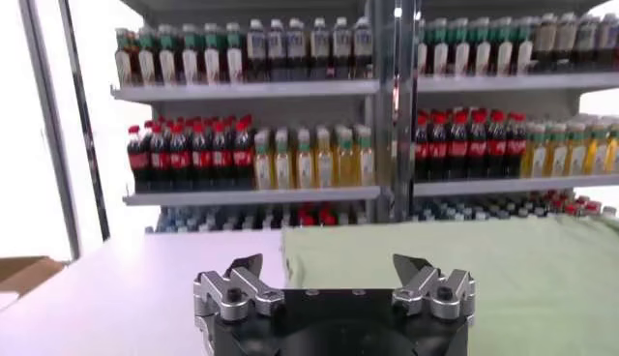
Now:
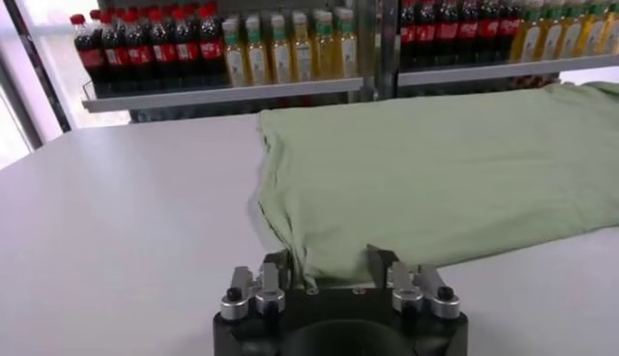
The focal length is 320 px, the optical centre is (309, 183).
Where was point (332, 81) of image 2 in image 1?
[350, 189]
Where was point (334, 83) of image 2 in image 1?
[352, 191]
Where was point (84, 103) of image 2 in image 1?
[124, 198]
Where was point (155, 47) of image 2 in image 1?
[194, 153]
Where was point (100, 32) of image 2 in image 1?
[149, 139]
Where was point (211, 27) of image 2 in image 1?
[244, 138]
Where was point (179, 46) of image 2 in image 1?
[215, 153]
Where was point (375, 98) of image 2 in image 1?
[392, 206]
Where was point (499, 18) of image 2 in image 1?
[506, 140]
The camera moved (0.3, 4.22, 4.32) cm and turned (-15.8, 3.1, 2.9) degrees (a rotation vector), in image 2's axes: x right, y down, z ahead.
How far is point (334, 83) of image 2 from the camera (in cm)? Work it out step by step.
Match in image 1: (352, 191)
Lens distortion: small
With the camera's turn undone = (352, 191) rotated by (15.8, -3.1, -2.9) degrees = (334, 99)
Disparity in y = 99 - 83 = 16 px
Pixels from centre = 99 - 183 = -84 px
Depth = (focal length × move down - pixels from centre × move ahead) / disparity = (320 × 4.22 - (-84) × 4.32) / 16 = (1350.4 - (-362.88)) / 16 = 1713.28 / 16 = 107.1 cm
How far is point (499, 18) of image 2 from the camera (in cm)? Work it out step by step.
Match in image 1: (506, 140)
Lens distortion: small
With the camera's turn undone = (506, 140) rotated by (15.8, -3.1, -2.9) degrees = (493, 37)
Disparity in y = 37 - 18 = 19 px
Pixels from centre = 37 - 183 = -146 px
Depth = (focal length × move down - pixels from centre × move ahead) / disparity = (320 × 4.22 - (-146) × 4.32) / 19 = (1350.4 - (-630.72)) / 19 = 1981.12 / 19 = 104.3 cm
